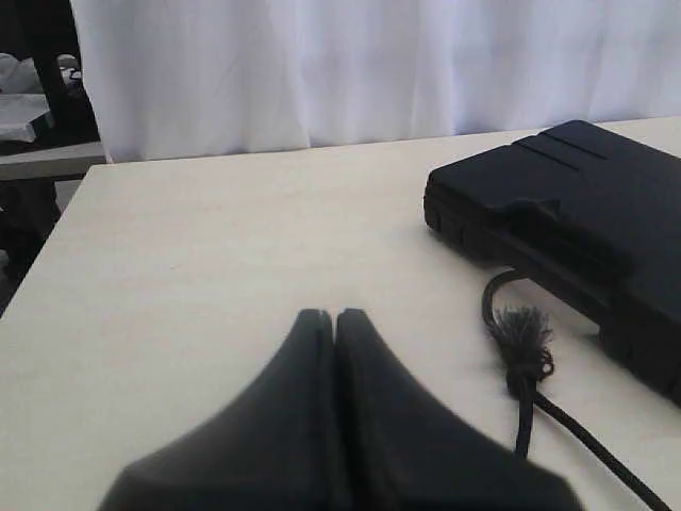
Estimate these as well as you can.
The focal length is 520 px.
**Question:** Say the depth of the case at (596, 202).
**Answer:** That's 41.2 cm.

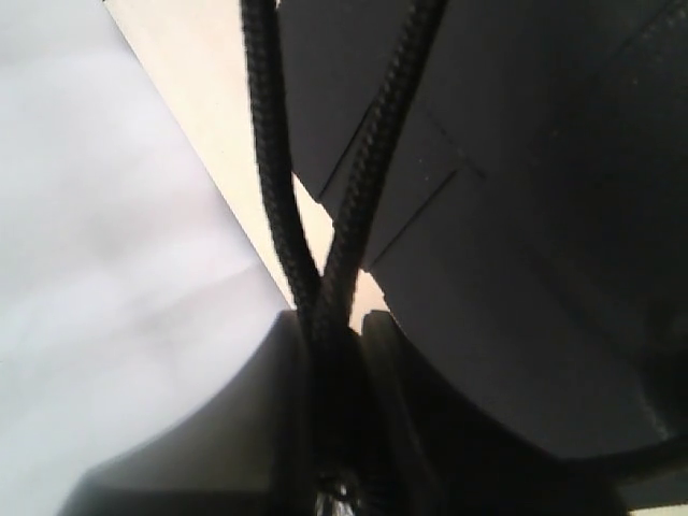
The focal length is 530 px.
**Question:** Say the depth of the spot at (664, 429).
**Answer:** That's 14.3 cm.

